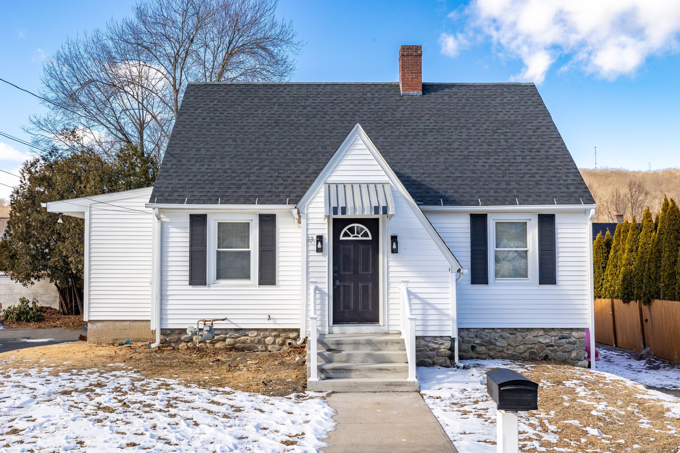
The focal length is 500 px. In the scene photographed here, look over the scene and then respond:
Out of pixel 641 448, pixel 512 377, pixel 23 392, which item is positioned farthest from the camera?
pixel 23 392

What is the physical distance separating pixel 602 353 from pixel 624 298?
1.97 metres

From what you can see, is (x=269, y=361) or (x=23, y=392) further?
(x=269, y=361)

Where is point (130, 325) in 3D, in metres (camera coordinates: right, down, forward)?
(-4.80, 2.26, 11.39)

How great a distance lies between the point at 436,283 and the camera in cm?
934

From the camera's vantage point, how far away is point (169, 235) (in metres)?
10.4

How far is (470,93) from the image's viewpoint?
508 inches

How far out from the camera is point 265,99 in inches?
500

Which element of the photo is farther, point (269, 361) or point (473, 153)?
point (473, 153)

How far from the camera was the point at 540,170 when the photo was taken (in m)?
10.9

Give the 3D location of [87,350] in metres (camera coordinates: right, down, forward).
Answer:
(-5.38, 2.64, 10.55)

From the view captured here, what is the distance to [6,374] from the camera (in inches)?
319

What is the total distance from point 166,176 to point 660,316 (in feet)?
42.0

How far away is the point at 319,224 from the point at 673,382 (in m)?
8.02

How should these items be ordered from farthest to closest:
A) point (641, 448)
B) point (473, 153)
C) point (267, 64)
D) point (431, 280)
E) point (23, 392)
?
point (267, 64), point (473, 153), point (431, 280), point (23, 392), point (641, 448)

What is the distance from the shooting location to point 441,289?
9.35 metres

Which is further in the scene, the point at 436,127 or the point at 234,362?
the point at 436,127

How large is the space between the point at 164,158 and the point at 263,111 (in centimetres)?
274

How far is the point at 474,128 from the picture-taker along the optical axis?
469 inches

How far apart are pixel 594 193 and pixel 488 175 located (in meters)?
70.4

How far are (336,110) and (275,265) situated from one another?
4.46 m

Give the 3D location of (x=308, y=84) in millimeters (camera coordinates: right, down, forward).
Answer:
(-827, -3776, 13219)

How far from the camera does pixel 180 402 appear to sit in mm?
6676
